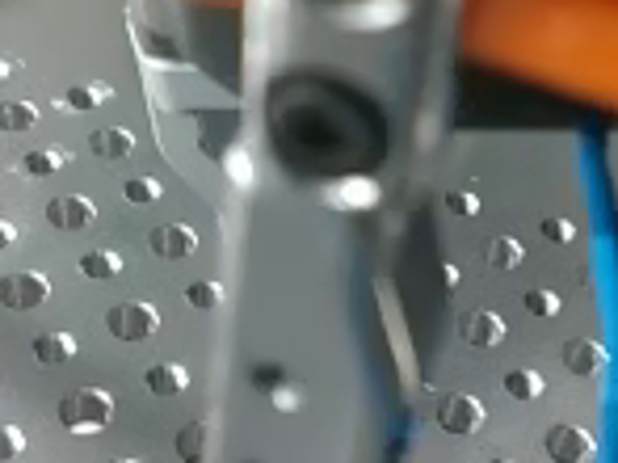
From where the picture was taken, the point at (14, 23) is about 278 mm away.
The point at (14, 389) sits 217 mm from the camera.
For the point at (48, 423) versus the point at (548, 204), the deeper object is the point at (548, 204).
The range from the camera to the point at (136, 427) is 214 mm.
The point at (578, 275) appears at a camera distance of 245 mm.
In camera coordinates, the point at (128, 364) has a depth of 223 mm.
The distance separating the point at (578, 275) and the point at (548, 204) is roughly 19 mm.
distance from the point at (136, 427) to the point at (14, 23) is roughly 105 mm
